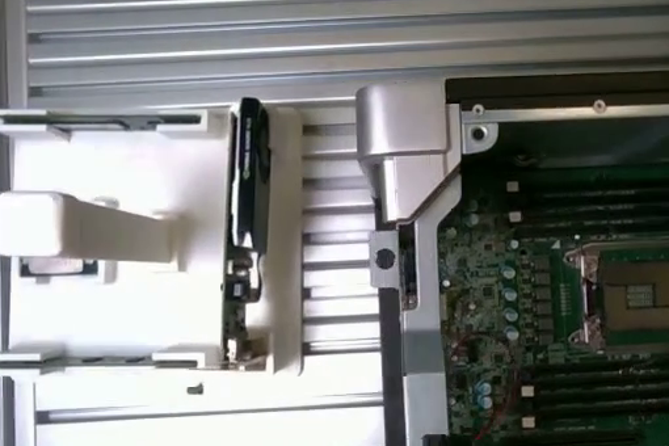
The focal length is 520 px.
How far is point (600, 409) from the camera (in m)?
0.355
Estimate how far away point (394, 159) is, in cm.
21.2
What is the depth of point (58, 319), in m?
0.366
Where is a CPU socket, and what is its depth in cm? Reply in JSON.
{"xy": [640, 297], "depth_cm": 35.8}
